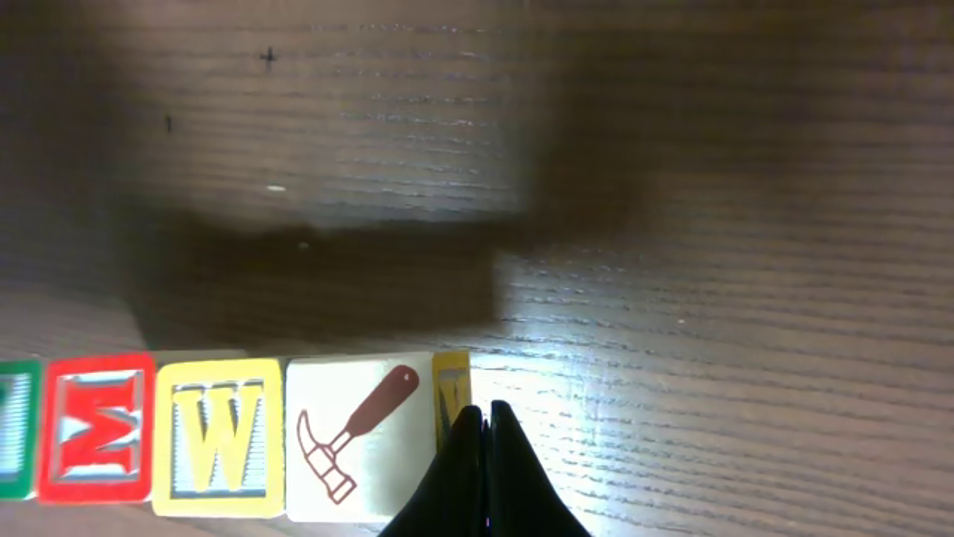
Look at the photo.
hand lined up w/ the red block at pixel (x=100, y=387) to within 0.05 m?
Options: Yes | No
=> No
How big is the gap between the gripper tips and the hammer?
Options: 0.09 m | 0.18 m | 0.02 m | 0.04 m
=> 0.02 m
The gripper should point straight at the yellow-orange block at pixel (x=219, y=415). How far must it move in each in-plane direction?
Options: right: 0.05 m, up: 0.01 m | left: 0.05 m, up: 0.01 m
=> left: 0.05 m, up: 0.01 m
